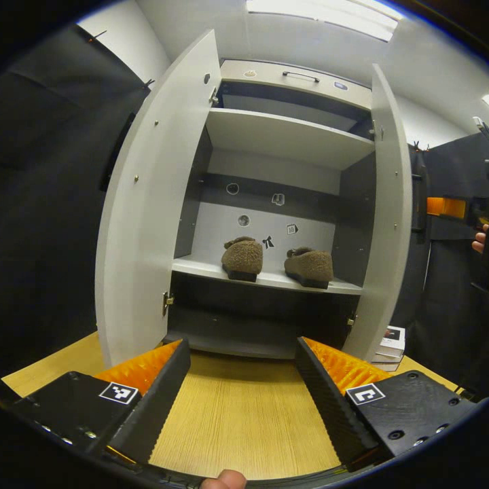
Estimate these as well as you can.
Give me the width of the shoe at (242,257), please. 8.3 cm
